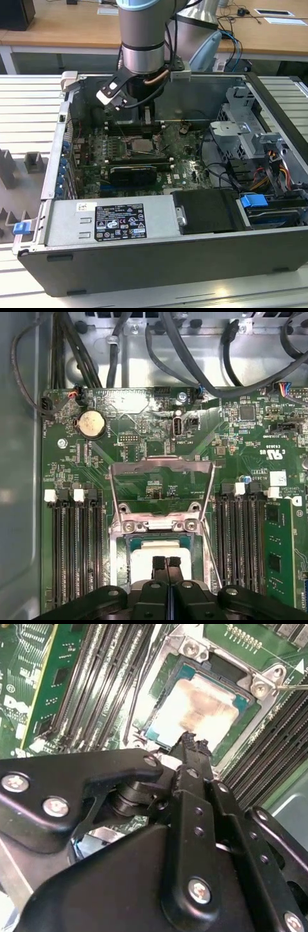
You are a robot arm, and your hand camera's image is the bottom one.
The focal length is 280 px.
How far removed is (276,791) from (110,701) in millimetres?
134

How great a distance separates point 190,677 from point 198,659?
1.0 centimetres

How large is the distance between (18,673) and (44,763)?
0.392ft

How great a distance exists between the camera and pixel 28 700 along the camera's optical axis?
0.600ft

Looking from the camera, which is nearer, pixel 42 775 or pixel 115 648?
pixel 42 775

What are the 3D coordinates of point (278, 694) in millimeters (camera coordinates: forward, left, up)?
(163, -75, 50)

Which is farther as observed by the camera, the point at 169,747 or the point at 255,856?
the point at 169,747

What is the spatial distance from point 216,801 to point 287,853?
0.107 feet

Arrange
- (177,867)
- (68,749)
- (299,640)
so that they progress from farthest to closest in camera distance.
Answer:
(68,749) → (299,640) → (177,867)

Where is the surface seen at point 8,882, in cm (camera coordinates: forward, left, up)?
(6.6, 3.3, -2.4)

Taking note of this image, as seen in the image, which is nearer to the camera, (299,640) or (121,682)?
(299,640)

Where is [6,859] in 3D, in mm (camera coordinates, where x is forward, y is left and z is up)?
(66, 34, -19)

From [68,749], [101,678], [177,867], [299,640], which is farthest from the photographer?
[68,749]

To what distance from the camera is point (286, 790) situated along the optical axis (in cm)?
20.3

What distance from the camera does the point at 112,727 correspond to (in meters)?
0.187

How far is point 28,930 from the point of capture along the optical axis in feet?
0.164

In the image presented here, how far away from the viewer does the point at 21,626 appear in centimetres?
15.7

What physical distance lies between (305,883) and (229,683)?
11.3cm

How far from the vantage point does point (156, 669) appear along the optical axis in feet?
0.532

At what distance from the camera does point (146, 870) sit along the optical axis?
6.9cm

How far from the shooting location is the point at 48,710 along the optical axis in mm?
164

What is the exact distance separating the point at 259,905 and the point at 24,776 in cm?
6.8

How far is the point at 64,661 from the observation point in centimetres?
14.9
